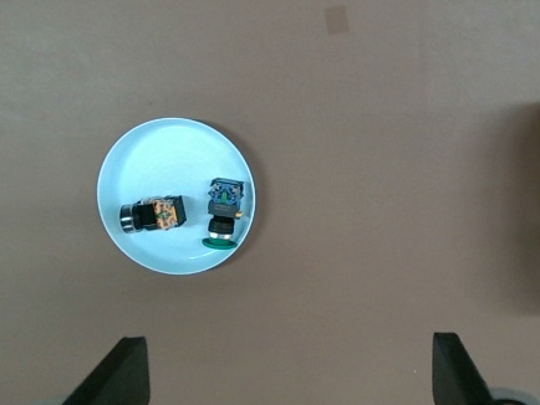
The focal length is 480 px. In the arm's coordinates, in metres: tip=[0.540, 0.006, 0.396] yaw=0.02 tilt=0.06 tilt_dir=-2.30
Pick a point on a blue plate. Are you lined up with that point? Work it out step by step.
Blue plate: at (171, 150)
Spot straight below the gripper: (328, 170)
Error right in the picture ≈ -0.184 m
Error up in the picture ≈ 0.027 m
Picture right, in the arm's axes = (cos(yaw), sin(yaw)) = (cos(0.02), sin(0.02)) = (1.000, 0.020)
Picture up, in the arm's axes = (-sin(yaw), cos(yaw)) = (-0.020, 1.000)
Move = error right × picture right + error up × picture up = -0.184 × (1.000, 0.020) + 0.027 × (-0.020, 1.000) = (-0.185, 0.023) m
Goal = tip + move = (0.540, 0.006) + (-0.185, 0.023) = (0.355, 0.029) m
Distance to move = √((-0.185)² + 0.023²) = 0.186 m
Lined up (within 0.02 m)? 0.186 ≥ 0.02, so no
